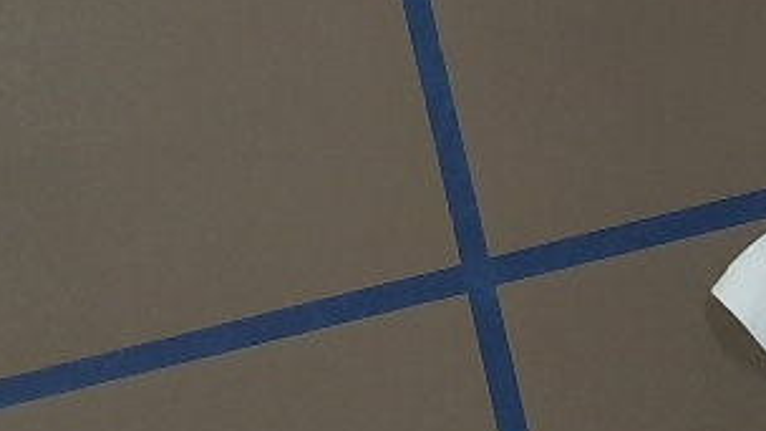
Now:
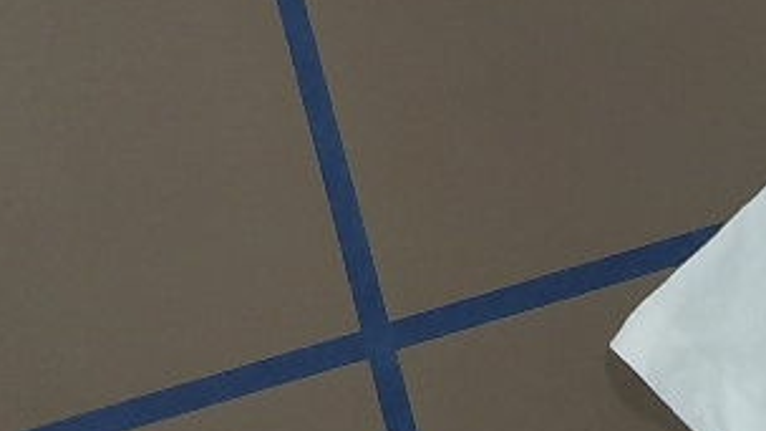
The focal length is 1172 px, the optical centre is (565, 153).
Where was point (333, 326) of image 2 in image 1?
[434, 259]
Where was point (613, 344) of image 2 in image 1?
[715, 289]
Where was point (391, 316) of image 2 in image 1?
[492, 252]
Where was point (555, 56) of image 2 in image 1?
out of view
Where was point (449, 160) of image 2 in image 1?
[555, 98]
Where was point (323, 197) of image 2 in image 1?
[428, 131]
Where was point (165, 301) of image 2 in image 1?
[269, 226]
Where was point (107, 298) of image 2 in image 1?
[212, 221]
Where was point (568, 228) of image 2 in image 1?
[673, 171]
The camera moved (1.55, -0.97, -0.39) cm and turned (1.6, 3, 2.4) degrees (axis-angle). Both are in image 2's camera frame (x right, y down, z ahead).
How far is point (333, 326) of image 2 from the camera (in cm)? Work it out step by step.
Match in image 1: (434, 259)
Lens distortion: small
Without the rotation = (434, 259) rotated by (-1.6, -3, -2.4) degrees = (376, 300)
Disparity in x = 376 - 333 = 43 px
Pixels from centre = 376 - 565 = -189 px
Depth = (focal length * move right - pixels from centre * move ahead) / disparity = (1172 * 1.55 - (-189) * (-0.39)) / 43 = (1816.6 - 73.71) / 43 = 1742.89 / 43 = 40.5 cm
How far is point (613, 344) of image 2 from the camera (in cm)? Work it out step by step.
Match in image 1: (715, 289)
Lens distortion: small
Without the rotation = (715, 289) rotated by (-1.6, -3, -2.4) degrees = (660, 316)
Disparity in x = 660 - 613 = 47 px
Pixels from centre = 660 - 565 = 95 px
Depth = (focal length * move right - pixels from centre * move ahead) / disparity = (1172 * 1.55 - 95 * (-0.39)) / 47 = (1816.6 - (-37.05)) / 47 = 1853.65 / 47 = 39.4 cm
